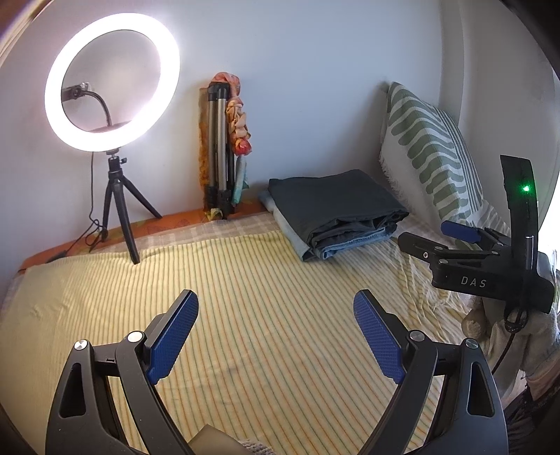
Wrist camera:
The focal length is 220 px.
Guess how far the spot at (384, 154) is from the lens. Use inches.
24.5 inches

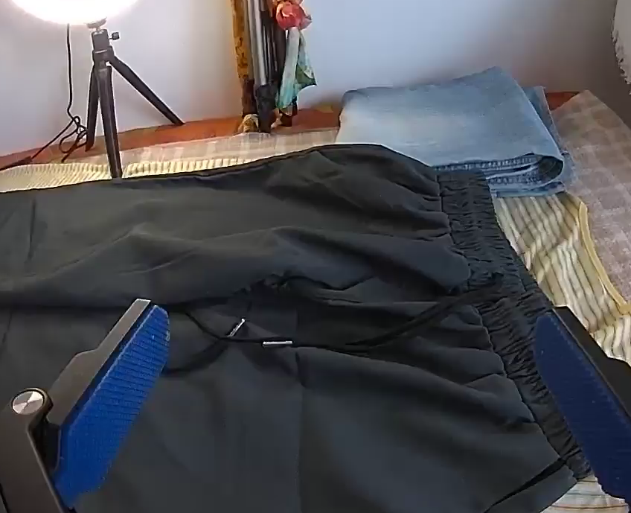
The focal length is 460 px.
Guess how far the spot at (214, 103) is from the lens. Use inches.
25.6 inches

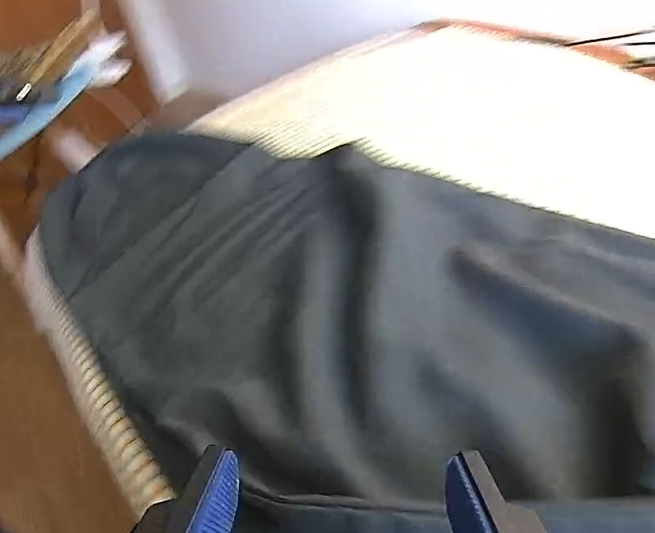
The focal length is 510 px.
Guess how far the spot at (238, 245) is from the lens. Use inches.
12.5 inches

